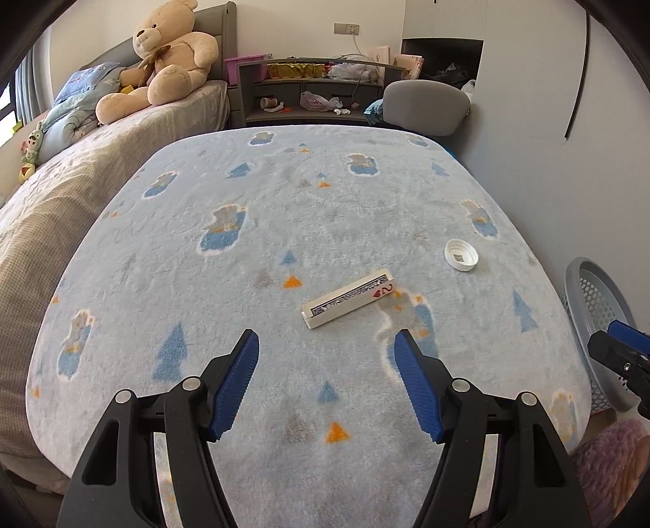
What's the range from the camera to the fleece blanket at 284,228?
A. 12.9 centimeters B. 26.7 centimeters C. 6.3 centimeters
B. 26.7 centimeters
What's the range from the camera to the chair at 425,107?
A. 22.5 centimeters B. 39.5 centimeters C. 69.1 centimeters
C. 69.1 centimeters
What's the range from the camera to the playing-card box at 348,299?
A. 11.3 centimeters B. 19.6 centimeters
B. 19.6 centimeters
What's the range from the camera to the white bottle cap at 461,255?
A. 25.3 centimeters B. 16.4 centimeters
A. 25.3 centimeters
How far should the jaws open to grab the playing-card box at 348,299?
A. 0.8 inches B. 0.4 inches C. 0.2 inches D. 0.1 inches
A. 0.8 inches
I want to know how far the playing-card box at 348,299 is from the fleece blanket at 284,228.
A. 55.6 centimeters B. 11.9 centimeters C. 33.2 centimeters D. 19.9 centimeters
B. 11.9 centimeters
